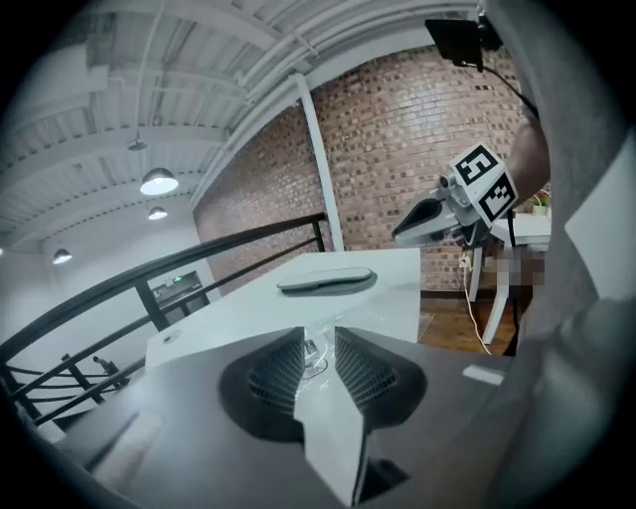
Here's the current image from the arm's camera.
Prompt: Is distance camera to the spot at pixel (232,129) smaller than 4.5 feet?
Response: no

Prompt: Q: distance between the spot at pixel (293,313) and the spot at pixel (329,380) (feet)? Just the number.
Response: 0.6

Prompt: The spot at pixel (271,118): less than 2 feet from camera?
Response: no

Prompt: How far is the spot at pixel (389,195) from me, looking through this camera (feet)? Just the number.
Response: 3.9

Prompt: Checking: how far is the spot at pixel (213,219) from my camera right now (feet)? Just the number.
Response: 11.3

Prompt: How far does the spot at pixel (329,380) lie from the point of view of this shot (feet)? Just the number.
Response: 0.5

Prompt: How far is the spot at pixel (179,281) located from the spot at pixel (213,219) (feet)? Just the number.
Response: 9.7

